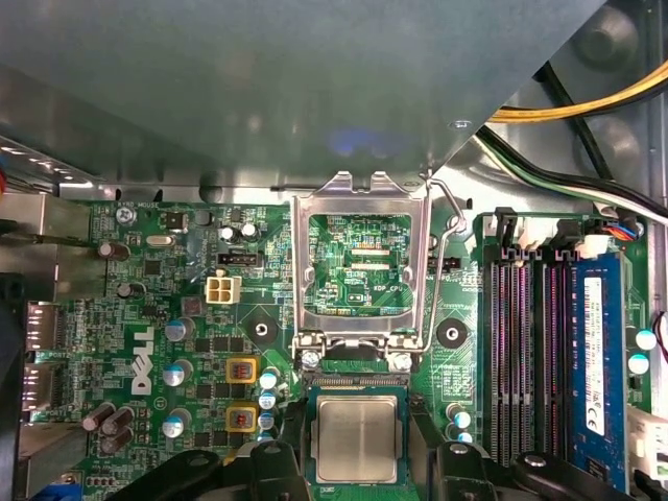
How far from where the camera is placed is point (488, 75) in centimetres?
7.6

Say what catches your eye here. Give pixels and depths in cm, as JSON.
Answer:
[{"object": "green board", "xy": [158, 314], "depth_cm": 16.2}, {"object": "cpu", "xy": [357, 439], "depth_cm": 15.1}, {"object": "blue memory stick", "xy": [594, 346], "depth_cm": 14.3}]

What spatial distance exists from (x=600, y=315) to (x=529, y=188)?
0.199 ft

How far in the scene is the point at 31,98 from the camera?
91mm

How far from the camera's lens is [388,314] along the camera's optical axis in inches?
6.43

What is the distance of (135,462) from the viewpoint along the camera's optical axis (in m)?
0.158

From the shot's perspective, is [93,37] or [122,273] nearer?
[93,37]

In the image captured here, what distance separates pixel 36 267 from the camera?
13.3cm

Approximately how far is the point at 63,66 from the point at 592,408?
0.179m

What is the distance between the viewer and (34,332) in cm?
15.6

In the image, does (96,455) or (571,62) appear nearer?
(96,455)

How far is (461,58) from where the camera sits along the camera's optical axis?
0.232 feet

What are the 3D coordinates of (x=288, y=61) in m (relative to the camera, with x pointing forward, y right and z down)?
(0.073, -0.008, -0.035)

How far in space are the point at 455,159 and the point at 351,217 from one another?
0.054 metres

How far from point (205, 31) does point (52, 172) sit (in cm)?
12.3

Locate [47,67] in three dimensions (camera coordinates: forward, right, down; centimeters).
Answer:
(7.7, -5.4, -3.6)

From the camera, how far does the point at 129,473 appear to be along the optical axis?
158mm

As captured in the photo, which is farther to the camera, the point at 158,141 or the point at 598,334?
the point at 598,334
